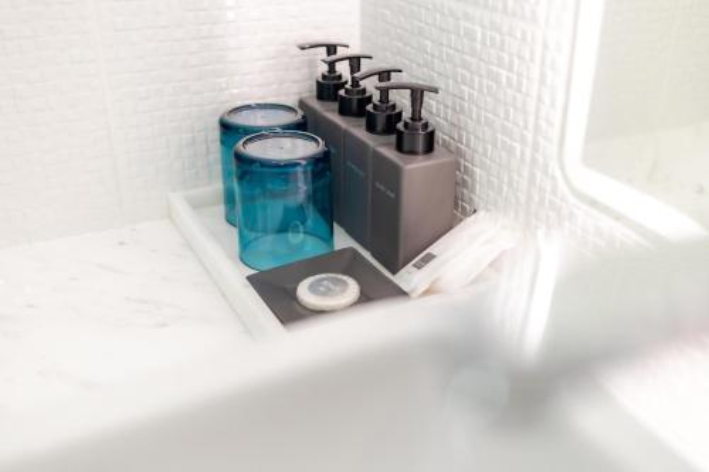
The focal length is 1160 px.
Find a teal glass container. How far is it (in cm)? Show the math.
Position in the image: (282, 197)
Opposite edges: (281, 264), (284, 131)
Size in pixels = √((284 − 281)² + (264 − 131)²) = 133 px
True size ≈ 11.1 cm
Distance from the camera = focal length × true size ÷ size in pixels = 1160 × 11.1 ÷ 133 = 96.8 cm
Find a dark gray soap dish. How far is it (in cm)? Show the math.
Position in the image: (322, 264)
Opposite edges: (255, 289), (384, 275)
Size in pixels = √((384 − 255)² + (289 − 275)²) = 130 px
True size ≈ 10.3 cm
Distance from the camera = focal length × true size ÷ size in pixels = 1160 × 10.3 ÷ 130 = 91.9 cm
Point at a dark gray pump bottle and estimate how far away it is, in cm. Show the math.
Position in the image: (410, 187)
Opposite edges: (403, 267), (420, 84)
Size in pixels = √((420 − 403)² + (267 − 84)²) = 184 px
True size ≈ 14.5 cm
Distance from the camera = focal length × true size ÷ size in pixels = 1160 × 14.5 ÷ 184 = 91.4 cm
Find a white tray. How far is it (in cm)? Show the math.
Position in the image: (226, 254)
Opposite edges: (169, 197), (282, 325)
Size in pixels = √((282 − 169)² + (325 − 197)²) = 171 px
True size ≈ 14.6 cm
Distance from the camera = focal length × true size ÷ size in pixels = 1160 × 14.6 ÷ 171 = 99.0 cm
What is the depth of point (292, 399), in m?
0.548
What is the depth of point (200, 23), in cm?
100.8
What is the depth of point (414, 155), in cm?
90.7
